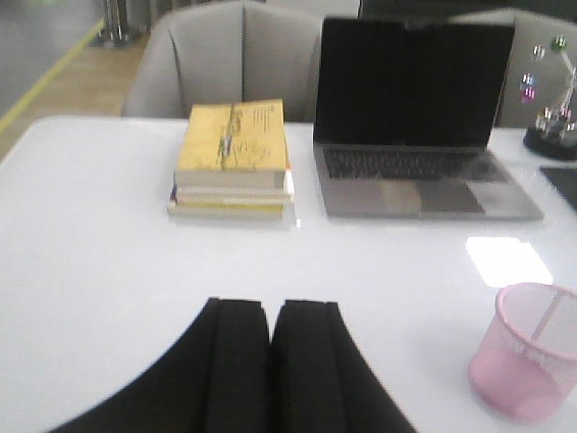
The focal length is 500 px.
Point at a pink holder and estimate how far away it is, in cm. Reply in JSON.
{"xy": [538, 347], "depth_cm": 38.0}
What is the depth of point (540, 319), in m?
0.456
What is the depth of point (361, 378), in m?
0.089
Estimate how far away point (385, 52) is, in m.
0.771
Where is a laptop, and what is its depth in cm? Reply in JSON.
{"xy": [409, 89], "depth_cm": 80.0}
